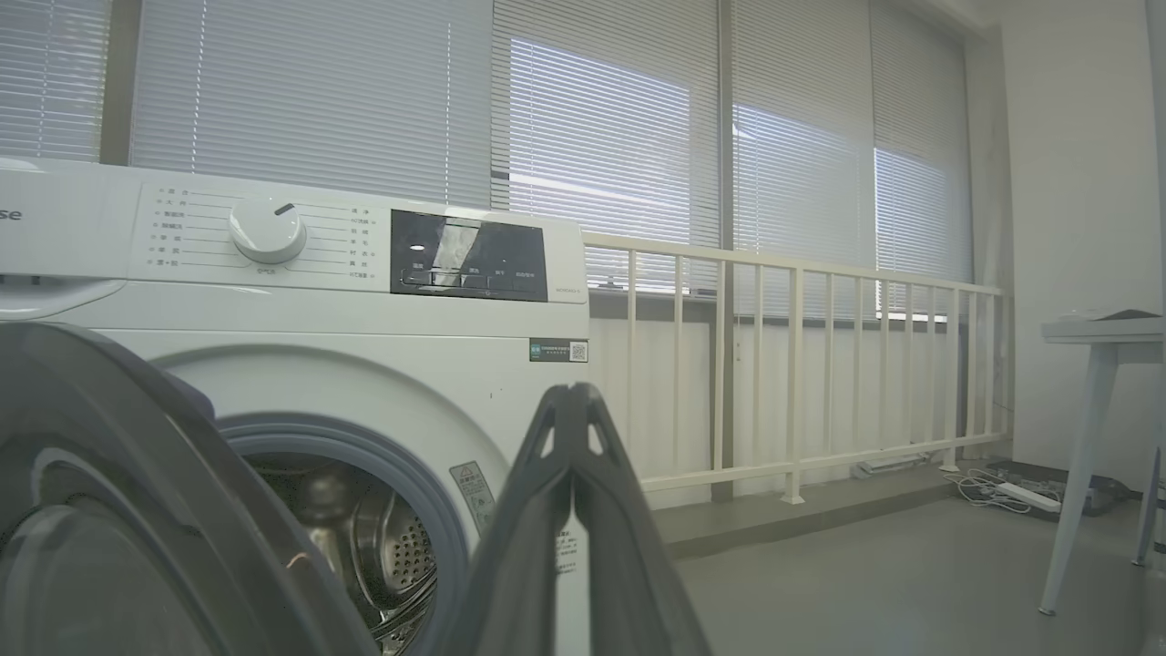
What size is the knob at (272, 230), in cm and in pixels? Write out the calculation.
True span ≈ 5.8 cm
Endpoints: (230, 230), (306, 230)
Span in the image = 306 − 230 = 76 px
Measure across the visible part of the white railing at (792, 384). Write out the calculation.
True span ≈ 86.2 cm
Endpoints: (783, 498), (803, 261)
Span in the image = √((803 − 783)² + (498 − 261)²) = 238 px
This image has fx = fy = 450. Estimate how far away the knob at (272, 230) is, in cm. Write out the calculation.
Distance = focal length × true span / span in the image = 450 × 5.8 / 76 = 34.3 cm
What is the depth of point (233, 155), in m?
1.09
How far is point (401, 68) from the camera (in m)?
1.25
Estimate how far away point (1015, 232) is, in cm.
204.4
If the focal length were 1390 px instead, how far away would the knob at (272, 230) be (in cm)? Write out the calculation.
Distance = focal length × true span / span in the image = 1390 × 5.8 / 76 = 106.1 cm
